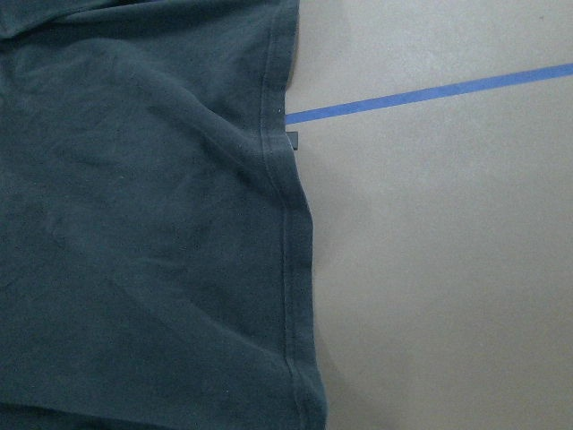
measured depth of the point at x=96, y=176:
14.7 in
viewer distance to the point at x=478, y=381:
10.4 in
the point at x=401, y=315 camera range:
11.3 in
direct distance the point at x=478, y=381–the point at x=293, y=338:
4.8 in
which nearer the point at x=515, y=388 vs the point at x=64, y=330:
the point at x=515, y=388
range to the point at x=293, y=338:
11.5 in
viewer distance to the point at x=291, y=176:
11.9 in
